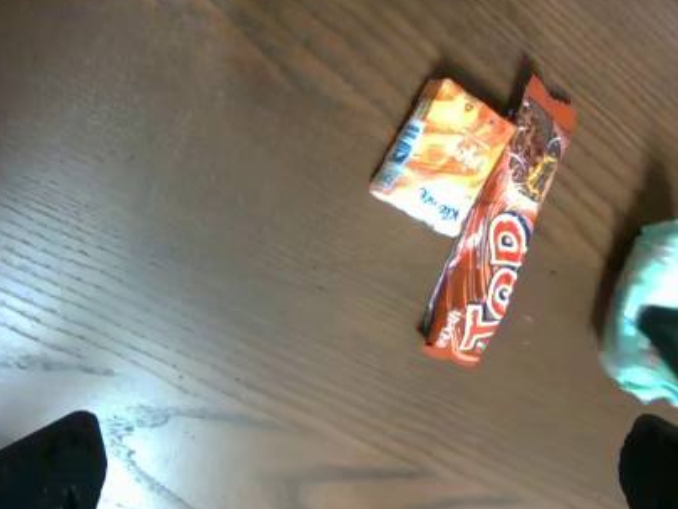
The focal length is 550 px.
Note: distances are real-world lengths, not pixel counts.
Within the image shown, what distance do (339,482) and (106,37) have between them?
0.964 ft

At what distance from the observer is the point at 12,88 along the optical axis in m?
0.257

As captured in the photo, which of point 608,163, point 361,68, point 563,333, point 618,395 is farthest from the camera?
point 618,395

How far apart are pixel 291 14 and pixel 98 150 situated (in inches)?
4.71

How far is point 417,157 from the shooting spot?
0.291 meters

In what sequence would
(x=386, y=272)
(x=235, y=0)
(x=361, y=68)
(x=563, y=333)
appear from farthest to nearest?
(x=563, y=333), (x=386, y=272), (x=361, y=68), (x=235, y=0)

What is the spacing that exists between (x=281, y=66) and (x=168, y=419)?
0.207 m

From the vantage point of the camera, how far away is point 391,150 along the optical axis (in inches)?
11.72

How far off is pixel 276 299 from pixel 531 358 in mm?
188

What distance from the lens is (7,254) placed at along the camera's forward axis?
27.4cm

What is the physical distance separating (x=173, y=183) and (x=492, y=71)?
0.194 metres

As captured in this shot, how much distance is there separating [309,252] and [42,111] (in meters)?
0.151

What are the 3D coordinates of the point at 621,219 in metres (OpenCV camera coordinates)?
(0.198, -0.025, 0.372)

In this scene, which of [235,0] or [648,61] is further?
[648,61]

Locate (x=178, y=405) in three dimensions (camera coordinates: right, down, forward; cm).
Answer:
(-9.2, 8.7, 31.7)

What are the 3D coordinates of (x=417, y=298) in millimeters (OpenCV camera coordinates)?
(49, 27, 342)

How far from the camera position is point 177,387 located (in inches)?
12.34

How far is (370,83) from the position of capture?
0.991ft

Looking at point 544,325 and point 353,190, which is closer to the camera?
point 353,190

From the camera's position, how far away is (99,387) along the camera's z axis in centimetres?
30.1

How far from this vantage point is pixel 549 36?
32.4 cm

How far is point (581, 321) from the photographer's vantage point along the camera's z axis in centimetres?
38.3

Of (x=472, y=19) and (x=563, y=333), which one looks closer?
(x=472, y=19)
